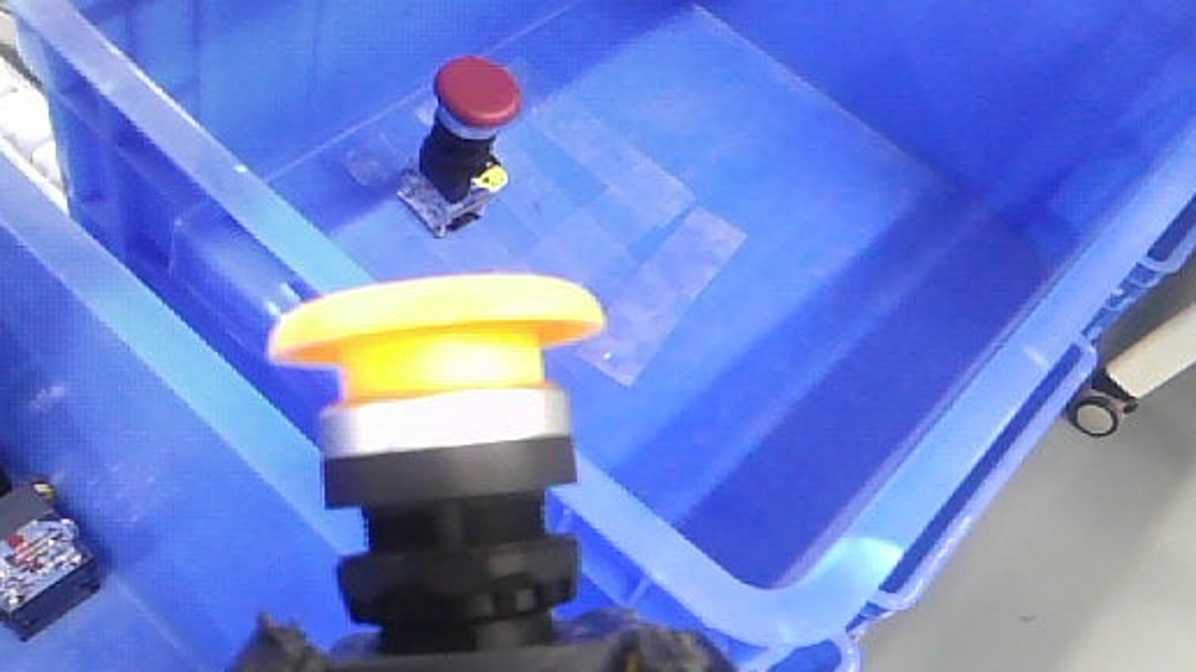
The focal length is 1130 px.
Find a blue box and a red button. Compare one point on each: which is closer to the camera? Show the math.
Blue box: at (854, 181), depth ≈ 61.9 cm
Red button: at (478, 93), depth ≈ 48.8 cm
Depths: 48.8 < 61.9
Closer to the camera: red button
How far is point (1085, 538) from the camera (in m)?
1.59
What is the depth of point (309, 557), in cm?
28.4
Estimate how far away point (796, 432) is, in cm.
52.4
